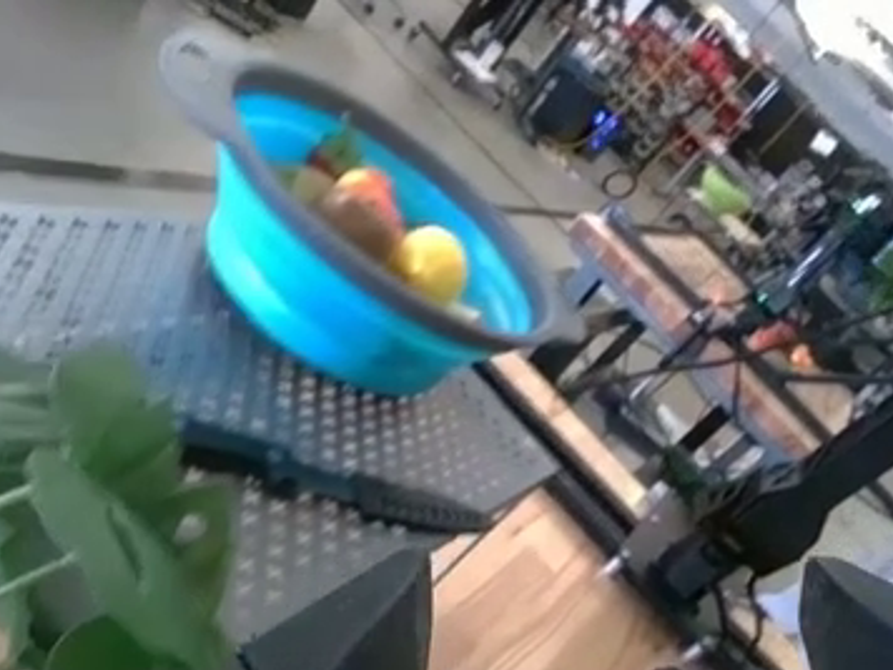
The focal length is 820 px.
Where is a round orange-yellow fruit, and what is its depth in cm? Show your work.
Position in the image: (427, 259)
Edges: (406, 235), (463, 292)
Size in pixels = sqrt((463 - 406)**2 + (292 - 235)**2) = 81 px
True size ~ 4.1 cm
Depth = focal length * true size / size in pixels = 820 * 4.1 / 81 = 41.5 cm
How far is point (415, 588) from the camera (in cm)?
9.3
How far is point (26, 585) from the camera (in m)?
0.18
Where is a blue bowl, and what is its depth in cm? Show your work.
Position in the image: (322, 299)
Edges: (179, 102), (485, 358)
Size in pixels = sqrt((485 - 179)**2 + (358 - 102)**2) = 399 px
True size ~ 16.4 cm
Depth = focal length * true size / size in pixels = 820 * 16.4 / 399 = 33.7 cm
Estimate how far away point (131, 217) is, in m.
0.39
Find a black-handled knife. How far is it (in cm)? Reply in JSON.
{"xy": [216, 450], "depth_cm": 30.6}
